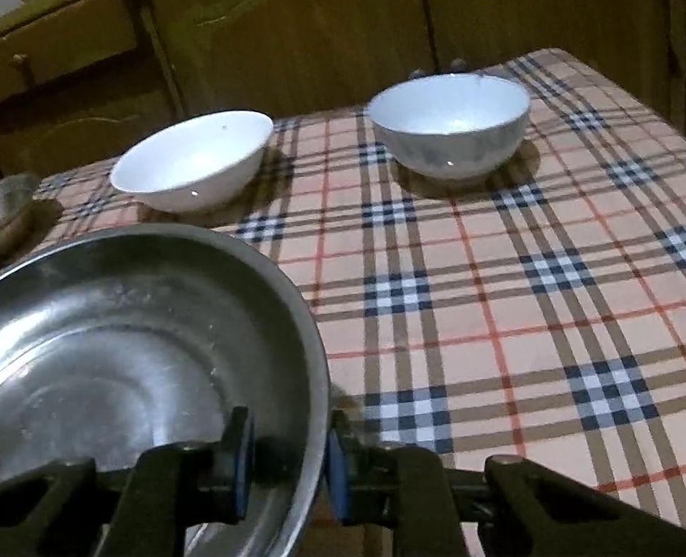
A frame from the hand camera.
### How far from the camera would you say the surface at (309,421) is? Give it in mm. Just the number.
134

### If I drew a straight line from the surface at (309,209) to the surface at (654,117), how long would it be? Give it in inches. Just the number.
13.7

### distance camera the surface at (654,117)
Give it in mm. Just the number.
442

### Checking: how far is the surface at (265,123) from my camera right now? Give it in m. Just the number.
0.464

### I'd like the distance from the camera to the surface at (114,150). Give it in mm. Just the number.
798

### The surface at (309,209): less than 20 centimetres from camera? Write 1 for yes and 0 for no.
0

